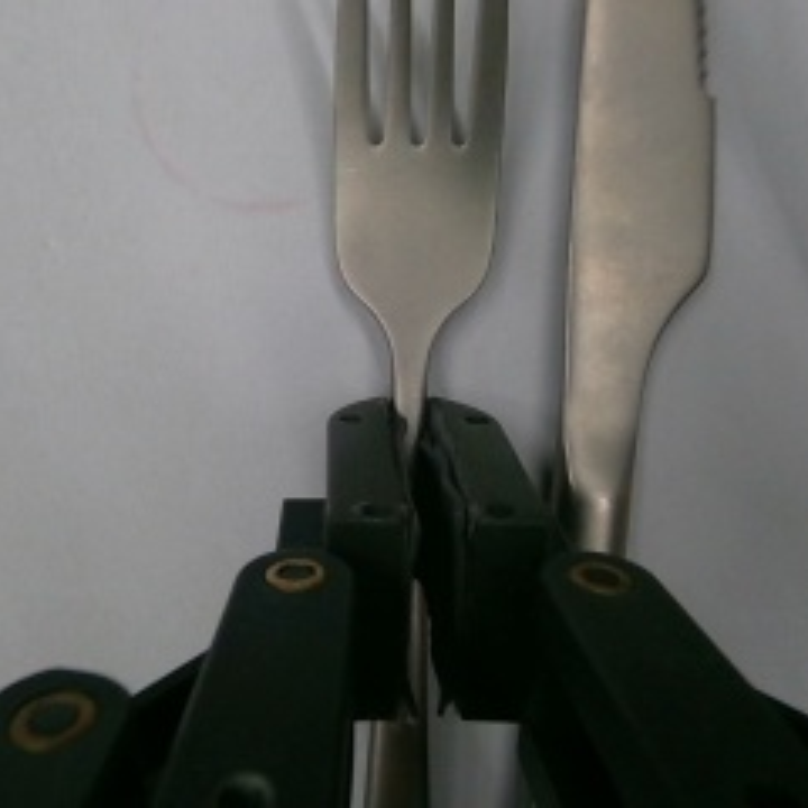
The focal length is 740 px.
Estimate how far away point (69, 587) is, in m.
0.110
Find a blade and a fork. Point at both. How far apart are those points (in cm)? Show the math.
Blade: at (644, 190), depth ≈ 10.5 cm
Fork: at (415, 183), depth ≈ 8.9 cm
Offset in the image plane ≈ 3.5 cm
Depth offset = 10.5 − 8.9 = 1.6 cm
Straight-line distance = √(offset in the image plane² + depth offset²) = √(3.5² + 1.6²) = 3.8 cm
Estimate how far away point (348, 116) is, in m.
0.093
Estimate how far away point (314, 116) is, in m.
0.105
